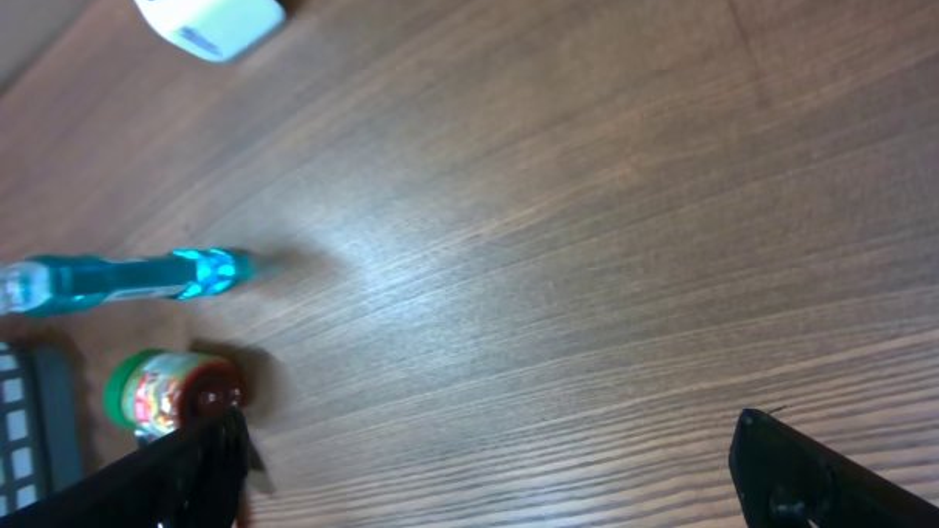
The bottle near (170,387) is at a depth of 0.36 m.
The lateral correction needed for the white barcode scanner near (214,10) is to the left.
Aligning the TCP with the bottle near (170,387) requires a shift to the left.
The remaining forward travel before the fingers are even with the white barcode scanner near (214,10) is 0.33 m.
